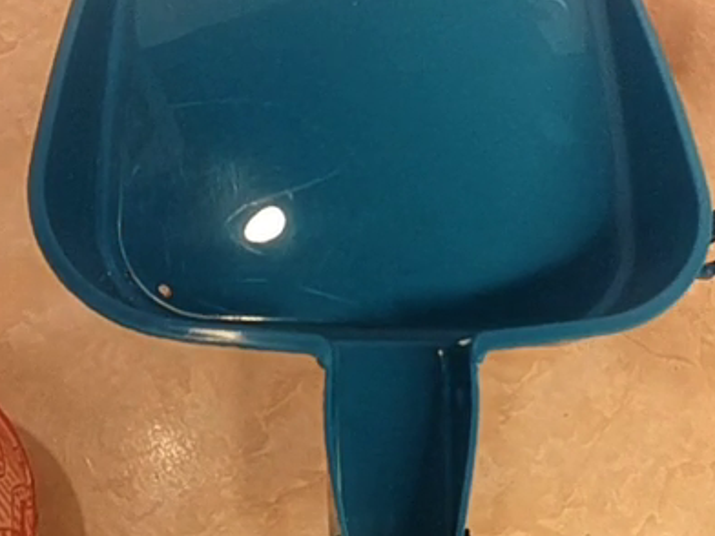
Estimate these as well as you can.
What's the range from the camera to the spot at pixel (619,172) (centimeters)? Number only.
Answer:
12.1
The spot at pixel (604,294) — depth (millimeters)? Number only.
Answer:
111
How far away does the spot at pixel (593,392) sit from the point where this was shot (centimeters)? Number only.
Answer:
32.8
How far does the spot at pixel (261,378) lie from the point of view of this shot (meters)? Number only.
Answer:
0.305
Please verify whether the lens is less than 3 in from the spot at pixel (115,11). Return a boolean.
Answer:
false
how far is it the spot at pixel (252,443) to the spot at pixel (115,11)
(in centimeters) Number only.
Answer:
21.8
